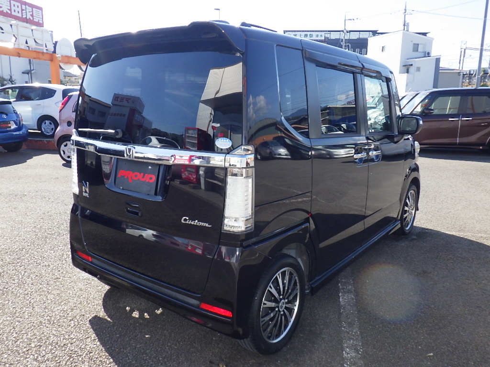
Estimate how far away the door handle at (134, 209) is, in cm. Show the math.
Edge pixels: (125, 209), (141, 209)
Actual size: about 8.5 cm
Size in pixels = 141 - 125 = 16 px
Focal length: about 400 px
Distance = focal length * actual size / size in pixels = 400 * 8.5 / 16 = 212.5 cm
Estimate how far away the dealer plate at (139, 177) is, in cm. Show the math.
Edge pixels: (116, 174), (157, 180)
Actual size: about 22.0 cm
Size in pixels = sqrt((157 - 116)^2 + (180 - 174)^2) = 41 px
Distance = focal length * actual size / size in pixels = 400 * 22.0 / 41 = 214.6 cm
